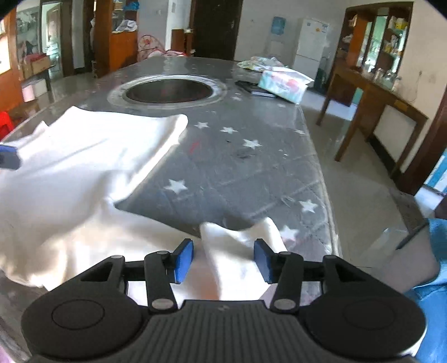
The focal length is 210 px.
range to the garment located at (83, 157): 24.1 centimetres
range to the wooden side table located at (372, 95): 114.1 centimetres
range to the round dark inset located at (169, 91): 46.8 centimetres
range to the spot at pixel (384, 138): 177.1 centimetres
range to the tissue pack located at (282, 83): 46.9 centimetres
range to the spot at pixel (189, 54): 337.2 centimetres
